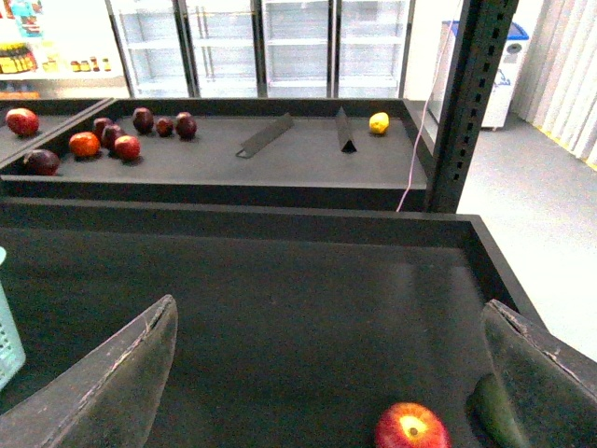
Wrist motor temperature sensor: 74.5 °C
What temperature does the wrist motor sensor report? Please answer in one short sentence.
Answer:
The wrist motor sensor reports 74.5 °C.
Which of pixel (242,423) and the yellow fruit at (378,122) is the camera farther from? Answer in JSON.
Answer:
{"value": "yellow fruit at (378,122)"}
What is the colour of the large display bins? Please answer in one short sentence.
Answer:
The large display bins are black.
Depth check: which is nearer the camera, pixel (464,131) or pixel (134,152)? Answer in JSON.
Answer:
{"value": "pixel (464,131)"}
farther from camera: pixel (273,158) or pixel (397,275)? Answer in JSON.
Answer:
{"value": "pixel (273,158)"}
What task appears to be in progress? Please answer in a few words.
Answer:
Picking or sorting produce.
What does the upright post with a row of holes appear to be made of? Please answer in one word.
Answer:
Metal
